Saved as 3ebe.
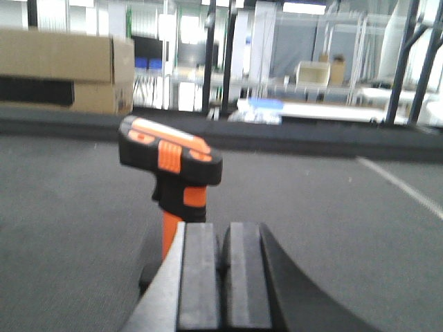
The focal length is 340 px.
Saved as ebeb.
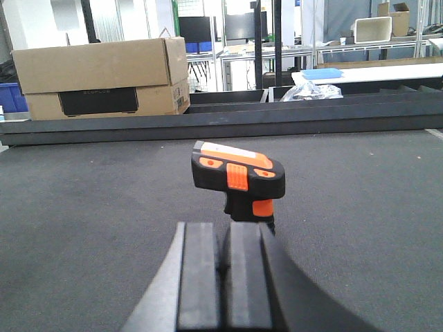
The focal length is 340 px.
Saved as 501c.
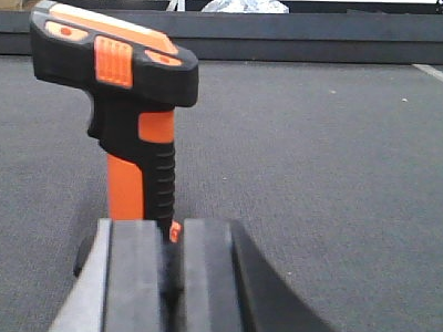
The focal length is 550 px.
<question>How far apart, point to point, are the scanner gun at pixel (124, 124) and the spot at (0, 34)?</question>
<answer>approx. 70.6 cm</answer>
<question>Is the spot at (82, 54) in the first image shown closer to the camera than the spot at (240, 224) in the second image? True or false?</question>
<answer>false</answer>
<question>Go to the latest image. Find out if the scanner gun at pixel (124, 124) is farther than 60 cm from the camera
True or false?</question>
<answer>false</answer>
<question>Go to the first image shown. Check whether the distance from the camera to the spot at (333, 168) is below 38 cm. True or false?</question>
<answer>false</answer>
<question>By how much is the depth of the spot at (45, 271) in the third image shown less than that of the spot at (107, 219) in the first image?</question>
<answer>14.2 cm</answer>
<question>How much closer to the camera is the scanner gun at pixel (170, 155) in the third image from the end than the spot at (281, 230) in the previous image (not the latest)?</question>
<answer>22.3 cm</answer>
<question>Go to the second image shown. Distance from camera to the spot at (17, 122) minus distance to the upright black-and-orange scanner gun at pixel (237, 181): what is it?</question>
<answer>approx. 73.9 cm</answer>
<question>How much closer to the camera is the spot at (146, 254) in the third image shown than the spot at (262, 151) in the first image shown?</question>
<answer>87.3 cm</answer>
